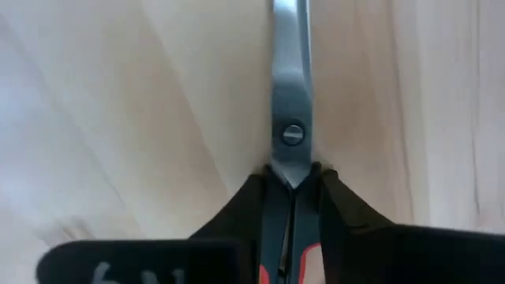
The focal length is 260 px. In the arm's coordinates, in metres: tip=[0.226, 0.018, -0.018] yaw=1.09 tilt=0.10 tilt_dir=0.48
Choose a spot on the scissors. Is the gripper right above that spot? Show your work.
Scissors: pixel (291, 95)
Where the gripper would land: (278, 186)
Error right in the image ≈ 0.001 m
Error up in the image ≈ 0.041 m
Image right, in the arm's axes = (cos(yaw), sin(yaw)) = (cos(1.09), sin(1.09)) = (0.462, 0.887)
Image up, in the arm's axes = (-sin(yaw), cos(yaw)) = (-0.887, 0.462)
Move = error right * image right + error up * image up = 0.001 * (0.462, 0.887) + 0.041 * (-0.887, 0.462) = (-0.036, 0.020) m
Target = tip + move = (0.226, 0.018) + (-0.036, 0.020) = (0.190, 0.038) m
Length of the move = sqrt((-0.036)^2 + 0.020^2) = 0.041 m
Lined up (within 0.02 m)? 0.041 >= 0.02, so no
